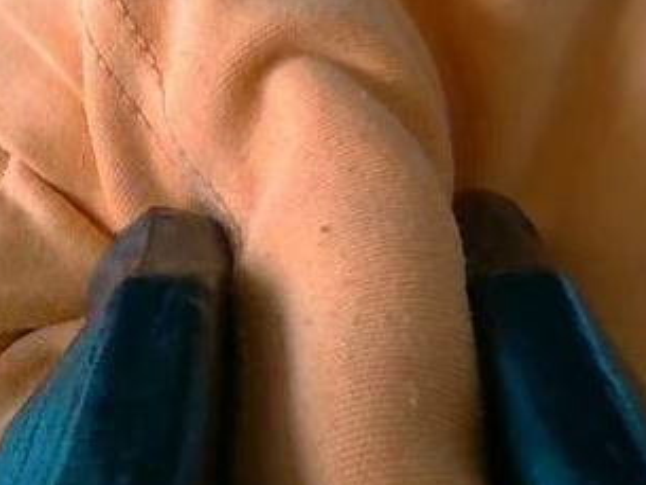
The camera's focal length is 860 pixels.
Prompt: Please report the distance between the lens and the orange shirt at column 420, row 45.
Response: 8.8 centimetres

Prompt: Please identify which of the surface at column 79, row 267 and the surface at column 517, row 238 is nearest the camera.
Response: The surface at column 517, row 238

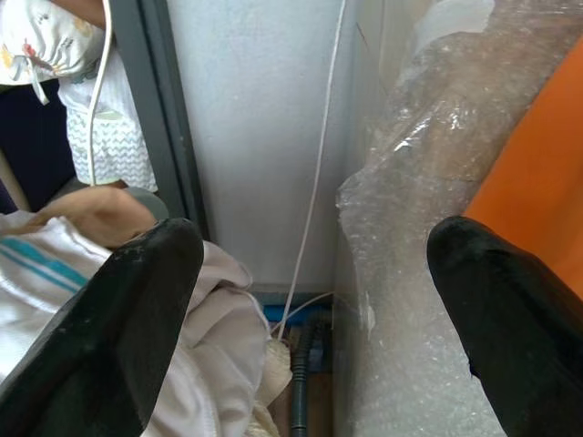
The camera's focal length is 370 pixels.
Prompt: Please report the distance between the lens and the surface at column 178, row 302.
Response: 8.6 centimetres

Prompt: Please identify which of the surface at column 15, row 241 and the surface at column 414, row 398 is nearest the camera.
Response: The surface at column 15, row 241

